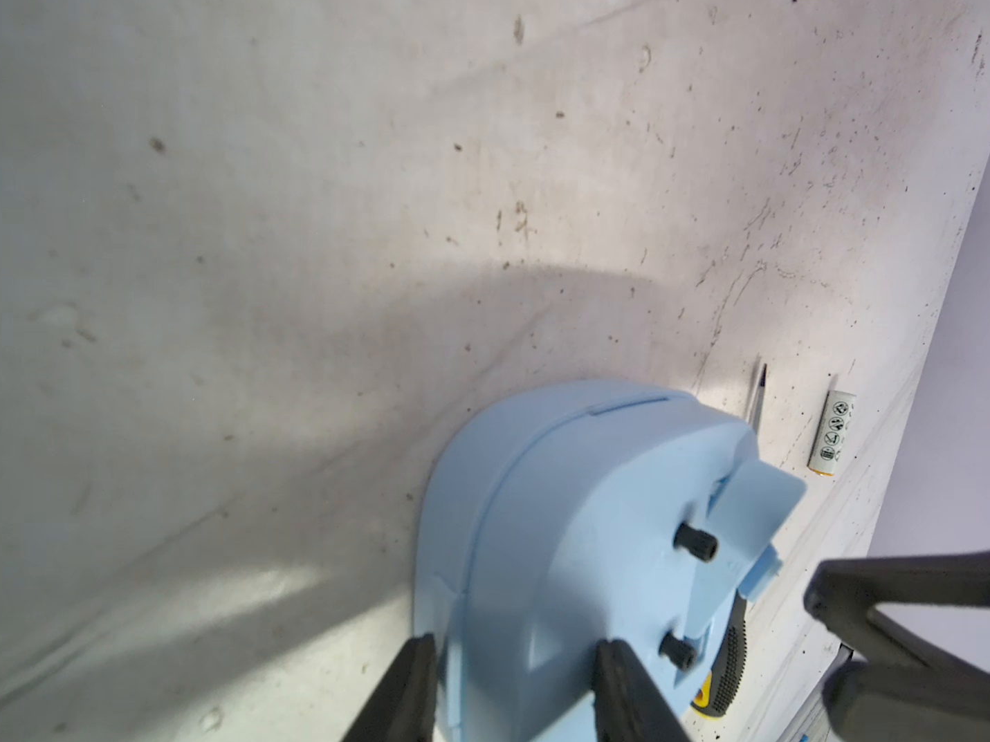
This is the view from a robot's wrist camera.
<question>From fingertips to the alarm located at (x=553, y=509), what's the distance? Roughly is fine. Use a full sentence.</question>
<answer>The distance separating the alarm located at (x=553, y=509) from the fingertips is 36 mm.</answer>
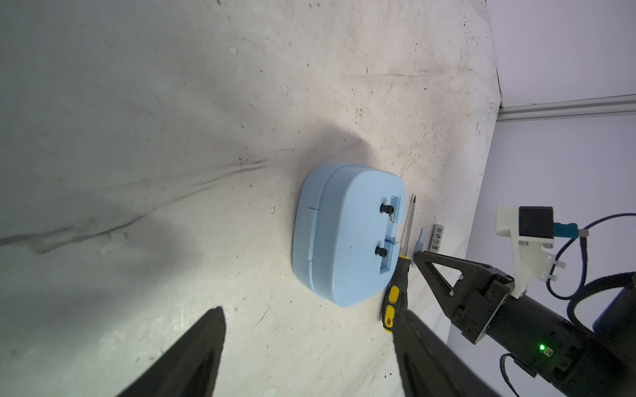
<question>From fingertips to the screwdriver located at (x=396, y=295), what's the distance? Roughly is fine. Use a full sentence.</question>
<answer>The distance separating the screwdriver located at (x=396, y=295) from the fingertips is 202 mm.</answer>
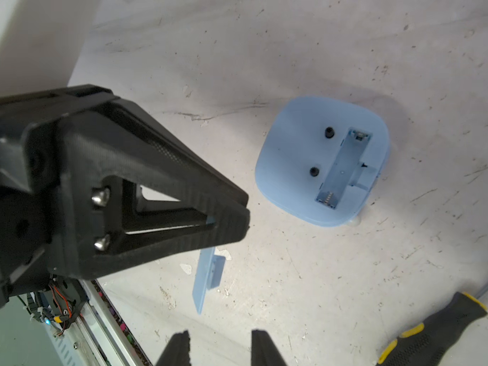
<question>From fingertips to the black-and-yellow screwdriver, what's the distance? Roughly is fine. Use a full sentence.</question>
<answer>The distance separating the black-and-yellow screwdriver from the fingertips is 169 mm.</answer>
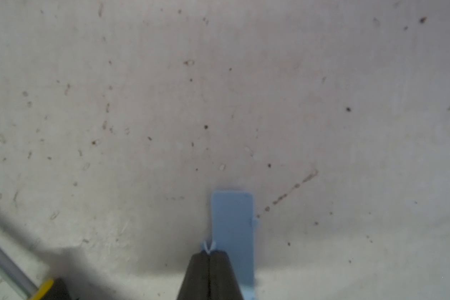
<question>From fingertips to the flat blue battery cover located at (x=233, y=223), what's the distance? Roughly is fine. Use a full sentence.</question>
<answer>The distance separating the flat blue battery cover located at (x=233, y=223) from the fingertips is 18 mm.</answer>
